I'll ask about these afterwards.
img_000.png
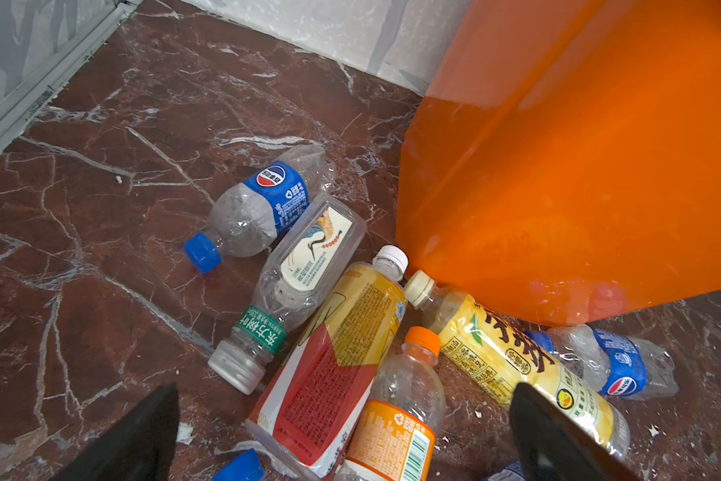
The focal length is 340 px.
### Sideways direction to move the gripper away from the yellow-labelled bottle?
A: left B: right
A

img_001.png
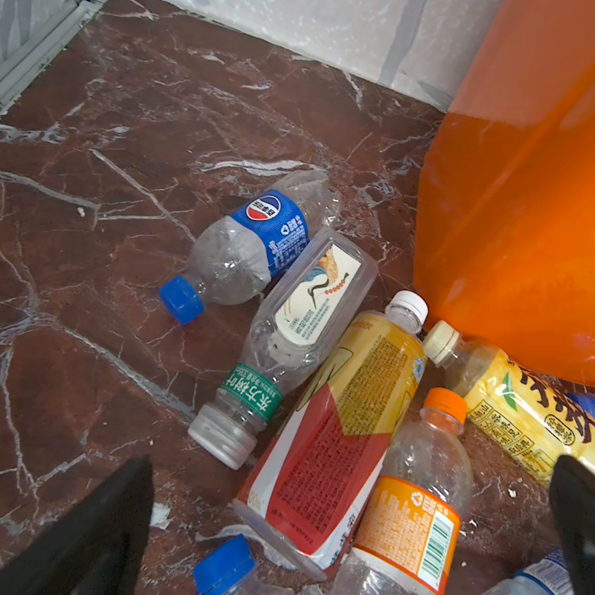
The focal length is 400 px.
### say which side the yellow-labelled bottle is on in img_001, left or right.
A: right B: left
A

